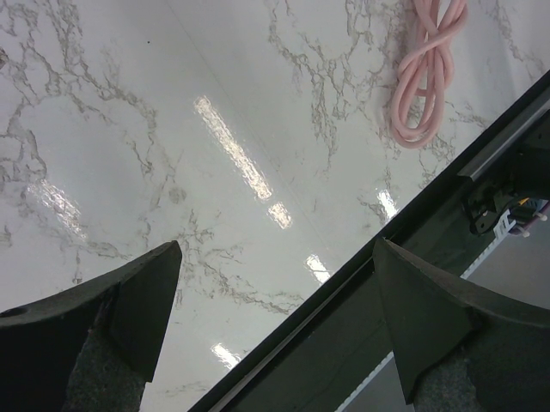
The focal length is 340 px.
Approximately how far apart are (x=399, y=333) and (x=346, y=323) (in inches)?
10.63

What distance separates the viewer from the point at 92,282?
0.320 ft

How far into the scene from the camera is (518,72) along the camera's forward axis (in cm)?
41.2

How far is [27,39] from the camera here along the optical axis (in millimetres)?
202

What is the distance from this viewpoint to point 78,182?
0.23 metres

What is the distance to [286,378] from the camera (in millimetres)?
353

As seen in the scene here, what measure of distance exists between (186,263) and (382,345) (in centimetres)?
26.9

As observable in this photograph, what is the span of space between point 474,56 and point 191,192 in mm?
344

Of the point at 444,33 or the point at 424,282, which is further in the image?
the point at 444,33

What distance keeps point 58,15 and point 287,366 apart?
35.0cm

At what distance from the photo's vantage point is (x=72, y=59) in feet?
0.70

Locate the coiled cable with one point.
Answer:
(425,69)

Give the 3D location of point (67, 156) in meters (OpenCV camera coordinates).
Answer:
(-0.143, -0.034, 0.225)

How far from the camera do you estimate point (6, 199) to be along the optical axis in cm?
21.5

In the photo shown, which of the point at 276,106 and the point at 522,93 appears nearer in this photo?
the point at 276,106

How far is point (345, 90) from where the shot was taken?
0.31 metres

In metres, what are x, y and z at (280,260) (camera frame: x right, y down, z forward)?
(0.000, 0.051, 0.320)

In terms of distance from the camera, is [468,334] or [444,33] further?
[444,33]
